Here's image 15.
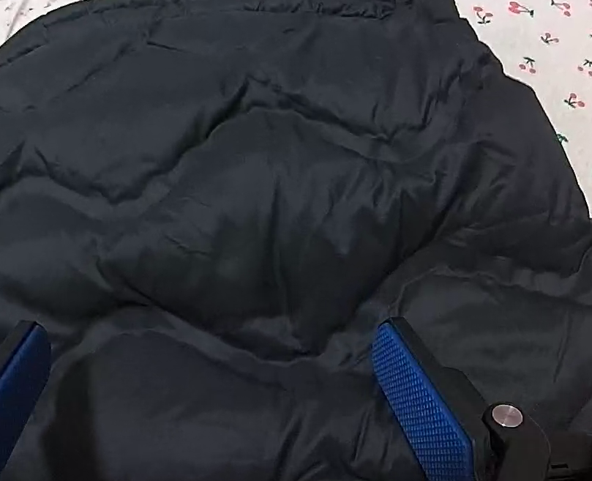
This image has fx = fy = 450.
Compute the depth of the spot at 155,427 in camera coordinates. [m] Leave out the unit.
0.116

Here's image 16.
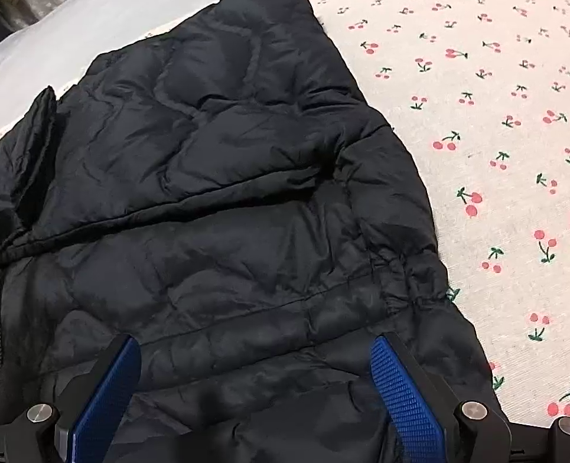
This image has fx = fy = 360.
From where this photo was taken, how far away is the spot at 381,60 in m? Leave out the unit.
0.243

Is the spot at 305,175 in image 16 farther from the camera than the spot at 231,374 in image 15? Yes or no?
yes

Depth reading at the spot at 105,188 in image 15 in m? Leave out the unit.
0.147

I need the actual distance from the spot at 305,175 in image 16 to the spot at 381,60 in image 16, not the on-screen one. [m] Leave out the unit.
0.137

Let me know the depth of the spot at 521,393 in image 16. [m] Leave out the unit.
0.115

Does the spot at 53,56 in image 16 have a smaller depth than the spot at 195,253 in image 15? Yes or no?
no

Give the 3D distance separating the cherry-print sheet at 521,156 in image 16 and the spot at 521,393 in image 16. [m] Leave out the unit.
0.125

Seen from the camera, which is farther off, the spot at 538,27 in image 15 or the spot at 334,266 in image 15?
spot at 538,27 in image 15

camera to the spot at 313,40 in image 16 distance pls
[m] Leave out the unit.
0.224

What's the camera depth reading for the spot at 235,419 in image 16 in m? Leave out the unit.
0.129

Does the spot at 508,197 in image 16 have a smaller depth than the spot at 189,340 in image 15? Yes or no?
no

